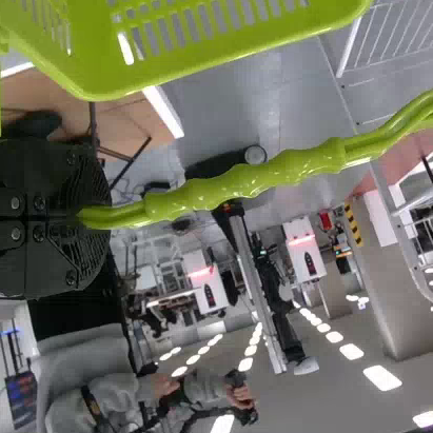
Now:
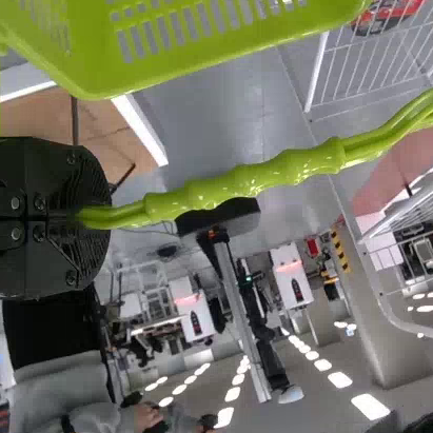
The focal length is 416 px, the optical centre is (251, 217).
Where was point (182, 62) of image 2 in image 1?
moved
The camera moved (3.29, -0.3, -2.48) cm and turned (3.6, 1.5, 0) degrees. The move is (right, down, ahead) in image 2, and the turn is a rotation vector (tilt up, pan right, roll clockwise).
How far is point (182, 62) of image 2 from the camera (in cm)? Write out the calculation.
Same point in image 1: it moved, so can't triangulate
Depth ≈ 33.1 cm
